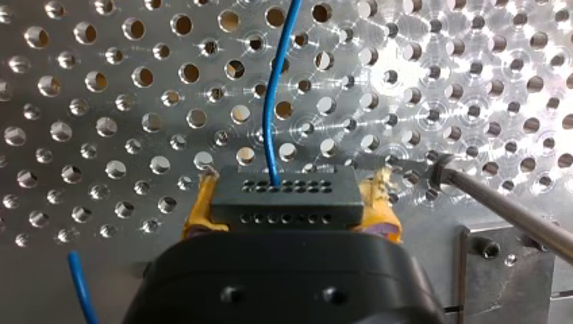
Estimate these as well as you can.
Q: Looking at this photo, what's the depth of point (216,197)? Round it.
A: 12 cm or so.
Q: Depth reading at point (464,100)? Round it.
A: 19 cm or so.
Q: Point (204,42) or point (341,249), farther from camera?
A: Point (204,42) is further.
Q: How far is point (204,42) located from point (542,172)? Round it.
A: 18 cm
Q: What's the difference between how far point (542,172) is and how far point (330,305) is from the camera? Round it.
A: About 13 cm.
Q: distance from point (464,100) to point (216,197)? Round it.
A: Estimated: 13 cm.
